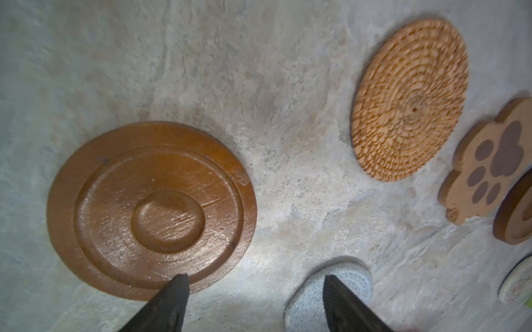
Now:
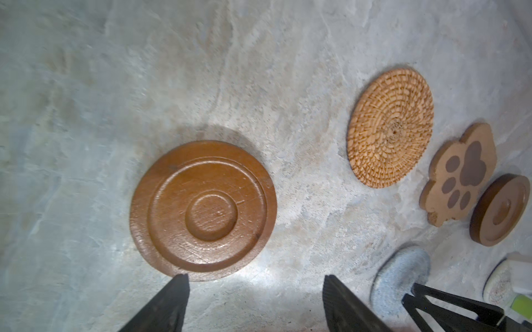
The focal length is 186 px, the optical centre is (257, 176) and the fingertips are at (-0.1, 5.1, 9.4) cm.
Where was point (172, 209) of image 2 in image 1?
[111, 215]
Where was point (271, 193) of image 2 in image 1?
[248, 192]
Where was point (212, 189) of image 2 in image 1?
[165, 189]
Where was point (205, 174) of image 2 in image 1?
[153, 168]
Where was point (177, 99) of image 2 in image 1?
[102, 60]
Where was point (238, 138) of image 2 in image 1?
[200, 119]
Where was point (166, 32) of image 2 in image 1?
out of view
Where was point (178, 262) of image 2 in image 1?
[129, 280]
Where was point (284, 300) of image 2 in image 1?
[273, 312]
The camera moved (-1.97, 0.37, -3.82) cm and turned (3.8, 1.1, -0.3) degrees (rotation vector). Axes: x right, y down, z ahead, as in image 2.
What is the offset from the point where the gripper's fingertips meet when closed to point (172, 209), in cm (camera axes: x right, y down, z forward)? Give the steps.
In image 1: (111, 215)
Lens distortion: small
Corrected for the turn = (111, 215) rotated by (-3.8, -1.1, 0.3) degrees = (102, 228)
Shift in x = 102 - 172 = -70 px
Pixels from centre = 102 - 257 = -155 px
Depth = (focal length * move right - pixels from centre * move ahead) / shift = (186 * (-1.97) - (-155) * (-3.82)) / (-70) = (-366.42 - 592.1) / (-70) = -958.52 / (-70) = 13.7 cm
Right of the camera ~ -6.2 cm
Down from the camera ~ 2.2 cm
From the fingertips = (right, down, depth) - fingertips = (-6.2, 2.2, 13.7) - (-0.1, 5.1, 9.4) = (-6.1, -2.9, 4.3) cm
If I closed now, would that point be between the fingertips? no
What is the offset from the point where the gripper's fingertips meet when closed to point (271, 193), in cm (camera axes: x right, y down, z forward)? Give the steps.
In image 1: (248, 192)
Lens distortion: small
Corrected for the turn = (248, 192) rotated by (-3.8, -1.1, 0.3) degrees = (244, 204)
Shift in x = 244 - 271 = -27 px
Pixels from centre = 244 - 257 = -13 px
Depth = (focal length * move right - pixels from centre * move ahead) / shift = (186 * (-1.97) - (-13) * (-3.82)) / (-27) = (-366.42 - 49.66) / (-27) = -416.08 / (-27) = 15.4 cm
Right of the camera = (x - centre x) * depth / focal length = (271 - 257) * 15.4 / 186 = 1.2 cm
Down from the camera = (y - centre y) * depth / focal length = (193 - 176) * 15.4 / 186 = 1.4 cm
From the fingertips = (right, down, depth) - fingertips = (1.2, 1.4, 15.4) - (-0.1, 5.1, 9.4) = (1.3, -3.7, 6.0) cm
If I closed now, would that point be between the fingertips? no
